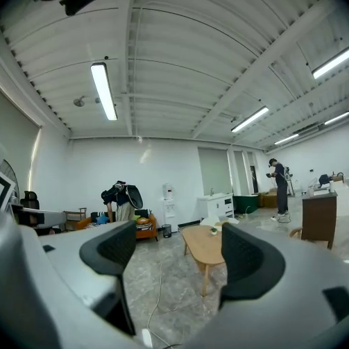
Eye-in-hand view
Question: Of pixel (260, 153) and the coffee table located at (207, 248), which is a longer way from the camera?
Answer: pixel (260, 153)

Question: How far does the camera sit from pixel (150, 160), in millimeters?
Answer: 2925

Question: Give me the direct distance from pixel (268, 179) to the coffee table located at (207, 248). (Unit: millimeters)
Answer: 5666

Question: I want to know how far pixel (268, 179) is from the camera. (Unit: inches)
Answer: 167.8

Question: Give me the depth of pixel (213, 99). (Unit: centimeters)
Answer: 186.9

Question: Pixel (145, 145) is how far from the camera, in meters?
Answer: 2.949

